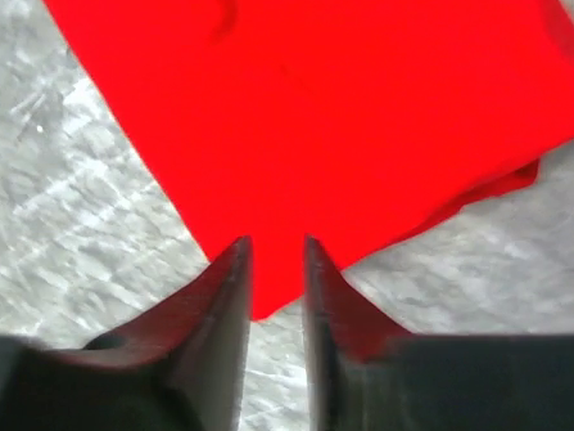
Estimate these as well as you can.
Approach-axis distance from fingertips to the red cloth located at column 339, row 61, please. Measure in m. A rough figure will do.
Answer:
approximately 0.12 m
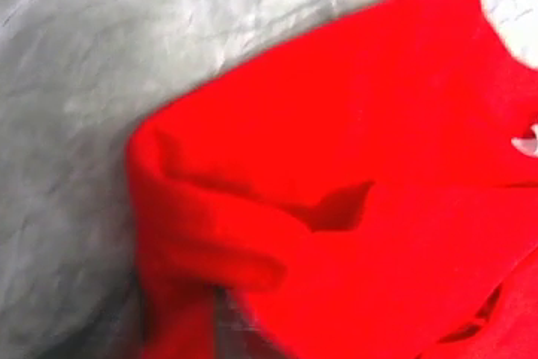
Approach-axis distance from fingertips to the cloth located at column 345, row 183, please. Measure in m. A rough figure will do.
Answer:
approximately 0.04 m
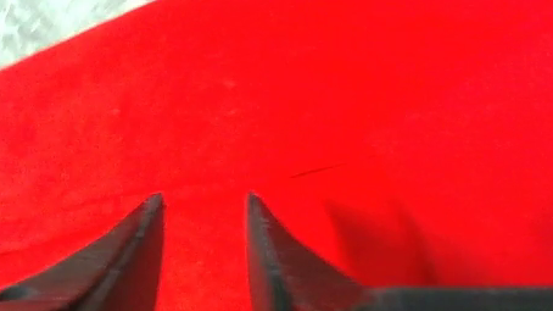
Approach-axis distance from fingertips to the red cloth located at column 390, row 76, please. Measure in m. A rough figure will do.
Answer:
approximately 0.04 m
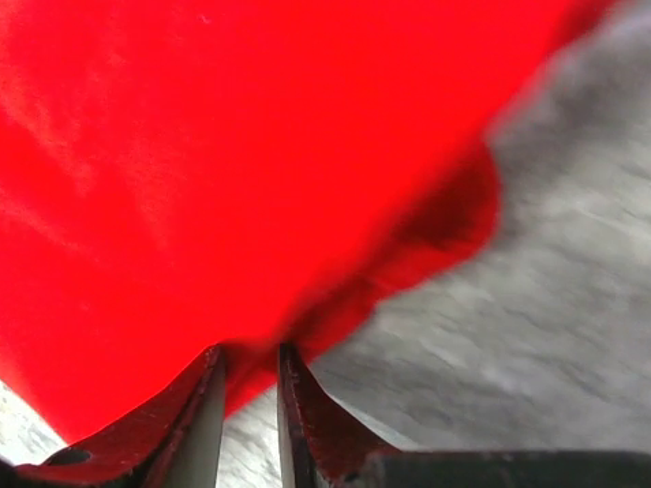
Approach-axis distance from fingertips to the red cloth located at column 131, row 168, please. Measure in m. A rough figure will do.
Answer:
approximately 0.03 m
